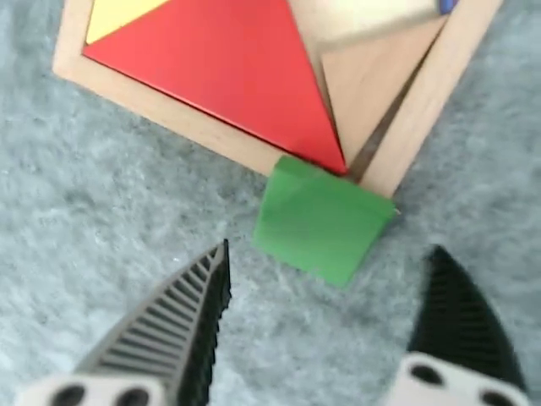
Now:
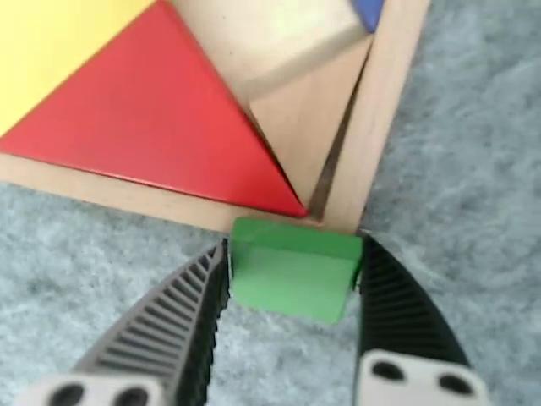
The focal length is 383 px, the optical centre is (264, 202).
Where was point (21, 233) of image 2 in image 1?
[75, 143]
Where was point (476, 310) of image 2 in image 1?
hidden
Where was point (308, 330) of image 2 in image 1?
[316, 298]
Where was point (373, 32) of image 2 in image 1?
[448, 21]
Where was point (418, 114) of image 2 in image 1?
[470, 104]
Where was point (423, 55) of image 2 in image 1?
[485, 51]
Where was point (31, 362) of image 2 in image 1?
[42, 272]
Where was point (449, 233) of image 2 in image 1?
[474, 228]
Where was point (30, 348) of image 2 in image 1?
[46, 258]
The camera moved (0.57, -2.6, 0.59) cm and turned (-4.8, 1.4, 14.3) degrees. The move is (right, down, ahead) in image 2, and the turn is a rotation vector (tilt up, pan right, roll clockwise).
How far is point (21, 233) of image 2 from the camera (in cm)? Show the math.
In image 1: (75, 143)
Lens distortion: small
Without the rotation = (75, 143) rotated by (4.8, -1.4, -14.3) degrees = (48, 160)
Disparity in y = 160 − 233 = -73 px
Pixels from centre = 160 − 202 = -42 px
Depth = (focal length × move down − pixels from centre × move ahead) ÷ disparity = (383 × (-2.6) − (-42) × 0.59) ÷ (-73) = (-995.8 − (-24.78)) ÷ (-73) = -971.02 ÷ (-73) = 13.3 cm
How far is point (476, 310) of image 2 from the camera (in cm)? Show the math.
In image 1: hidden, so can't triangulate
Depth ≈ 12.1 cm
